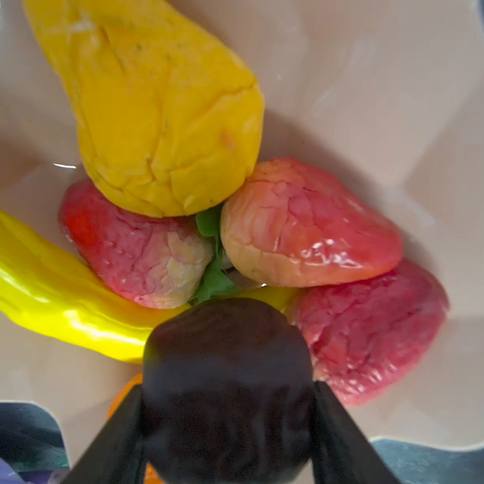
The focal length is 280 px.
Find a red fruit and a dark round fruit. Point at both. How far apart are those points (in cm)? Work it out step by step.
Red fruit: at (301, 233), depth ≈ 9.9 cm
Dark round fruit: at (227, 386), depth ≈ 7.6 cm
Gap in the image plane ≈ 4.8 cm
Depth gap = 9.9 - 7.6 = 2.3 cm
Straight-line distance = √(gap in the image plane² + depth gap²) = √(4.8² + 2.3²) = 5.3 cm
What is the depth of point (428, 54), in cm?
9.2
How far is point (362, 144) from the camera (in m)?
0.12
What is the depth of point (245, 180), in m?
0.10
